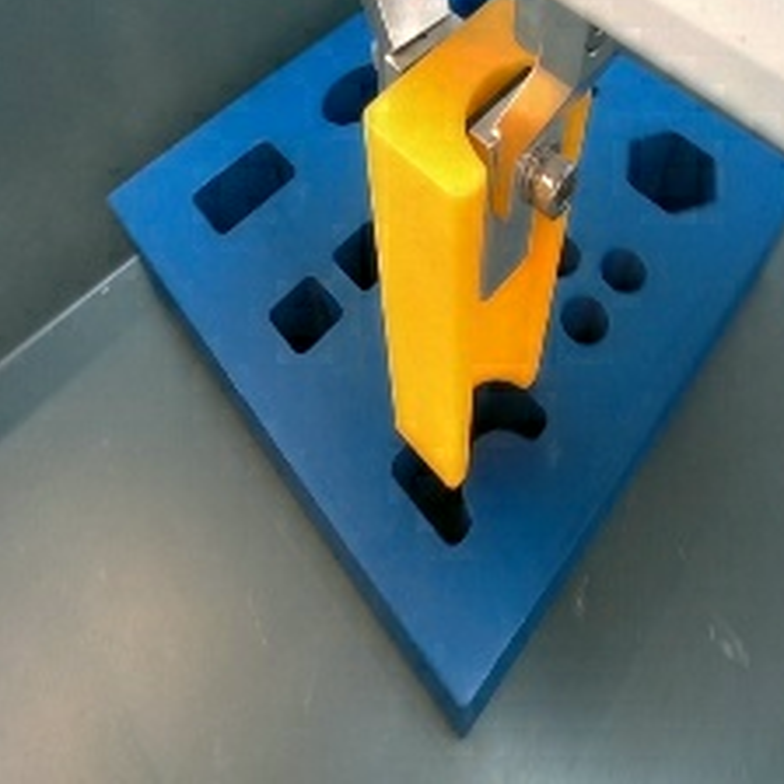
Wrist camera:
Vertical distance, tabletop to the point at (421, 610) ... 0.050 meters
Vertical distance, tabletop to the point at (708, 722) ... 0.000 meters
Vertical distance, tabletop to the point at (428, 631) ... 0.050 meters
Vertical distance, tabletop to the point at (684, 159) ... 0.042 meters
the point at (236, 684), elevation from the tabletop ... 0.000 meters
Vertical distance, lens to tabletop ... 0.219 meters
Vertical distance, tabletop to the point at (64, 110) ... 0.062 meters
